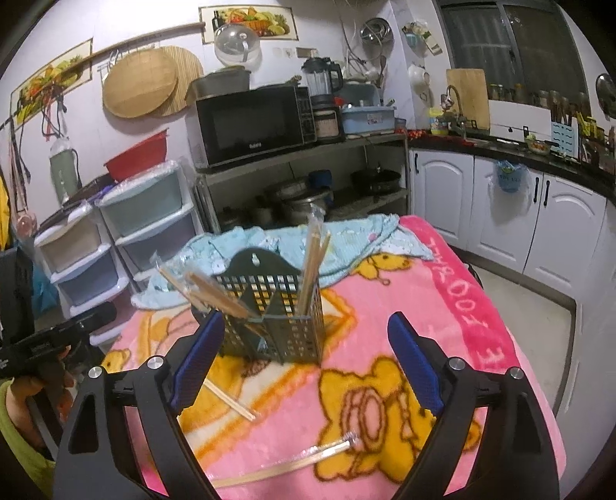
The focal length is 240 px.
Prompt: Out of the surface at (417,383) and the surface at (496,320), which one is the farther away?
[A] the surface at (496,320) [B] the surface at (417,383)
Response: A

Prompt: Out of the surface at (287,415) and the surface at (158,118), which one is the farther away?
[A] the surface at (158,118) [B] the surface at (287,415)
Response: A

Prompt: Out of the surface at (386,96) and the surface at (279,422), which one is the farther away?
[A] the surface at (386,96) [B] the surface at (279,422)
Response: A

